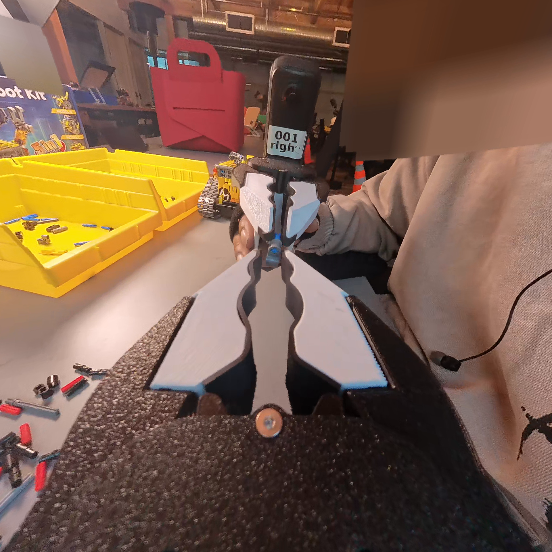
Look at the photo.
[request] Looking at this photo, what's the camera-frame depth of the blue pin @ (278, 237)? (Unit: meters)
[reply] 0.147 meters.
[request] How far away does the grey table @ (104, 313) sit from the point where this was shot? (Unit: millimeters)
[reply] 272 millimeters.
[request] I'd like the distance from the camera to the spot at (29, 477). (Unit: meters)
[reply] 0.148 meters.
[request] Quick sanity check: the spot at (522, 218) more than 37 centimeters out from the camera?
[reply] No.
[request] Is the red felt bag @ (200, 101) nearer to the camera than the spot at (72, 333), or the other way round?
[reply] The spot at (72, 333).
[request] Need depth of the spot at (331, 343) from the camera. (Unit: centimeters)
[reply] 7.6 centimeters.
